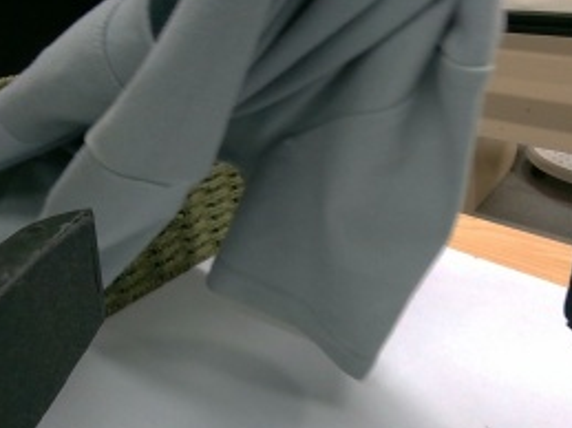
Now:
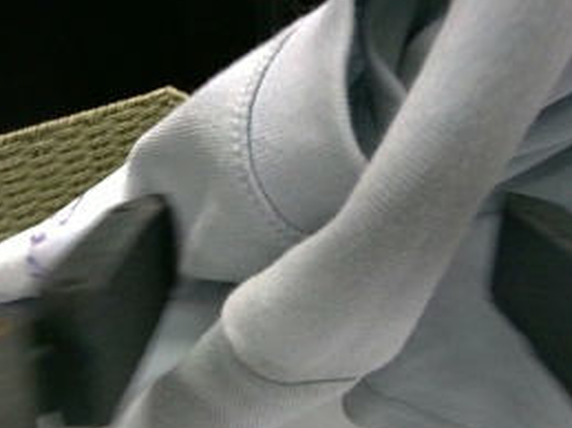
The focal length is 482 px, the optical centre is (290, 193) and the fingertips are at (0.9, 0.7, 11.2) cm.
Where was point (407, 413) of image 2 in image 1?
[252, 284]
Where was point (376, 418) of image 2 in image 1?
[230, 287]
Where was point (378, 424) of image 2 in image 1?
[231, 292]
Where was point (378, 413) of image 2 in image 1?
[231, 283]
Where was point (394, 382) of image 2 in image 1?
[242, 258]
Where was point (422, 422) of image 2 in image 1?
[264, 291]
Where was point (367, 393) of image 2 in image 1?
[224, 270]
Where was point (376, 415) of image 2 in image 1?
[230, 285]
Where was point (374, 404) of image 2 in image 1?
[228, 277]
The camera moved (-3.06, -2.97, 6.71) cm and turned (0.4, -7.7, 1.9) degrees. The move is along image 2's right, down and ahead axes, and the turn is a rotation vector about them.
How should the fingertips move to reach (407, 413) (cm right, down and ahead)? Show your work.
Same point in image 1: (252, 284)
Lens distortion: small
Without the rotation = (252, 284) rotated by (-0.4, 7.7, -1.9) degrees = (320, 288)
Shift in y = 288 - 413 = -125 px
Pixels from centre = 288 - 193 = 95 px
Depth = (focal length · move down - pixels from centre · move ahead) / shift = (482 · (-2.97) - 95 · 6.71) / (-125) = (-1431.54 - 637.45) / (-125) = -2068.99 / (-125) = 16.6 cm
Right of the camera = (x - centre x) · depth / focal length = (407 - 290) · 16.6 / 482 = 4.0 cm
Down from the camera = (y - centre y) · depth / focal length = (413 - 193) · 16.6 / 482 = 7.6 cm
Offset = (right, down, depth) - fingertips = (4.0, 7.6, 16.6) - (0.9, 0.7, 11.2) = (3.1, 6.9, 5.4) cm
Would closing now pinch that exact spot? no
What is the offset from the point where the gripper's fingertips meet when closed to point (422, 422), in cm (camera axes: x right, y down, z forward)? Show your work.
Same point in image 1: (264, 291)
Lens distortion: small
Without the rotation = (264, 291) rotated by (-0.4, 7.7, -1.9) degrees = (332, 294)
Shift in y = 294 - 422 = -128 px
Pixels from centre = 294 - 193 = 101 px
Depth = (focal length · move down - pixels from centre · move ahead) / shift = (482 · (-2.97) - 101 · 6.71) / (-128) = (-1431.54 - 677.71) / (-128) = -2109.25 / (-128) = 16.5 cm
Right of the camera = (x - centre x) · depth / focal length = (422 - 290) · 16.5 / 482 = 4.5 cm
Down from the camera = (y - centre y) · depth / focal length = (422 - 193) · 16.5 / 482 = 7.8 cm
Offset = (right, down, depth) - fingertips = (4.5, 7.8, 16.5) - (0.9, 0.7, 11.2) = (3.6, 7.1, 5.3) cm
Would closing now pinch that exact spot? no
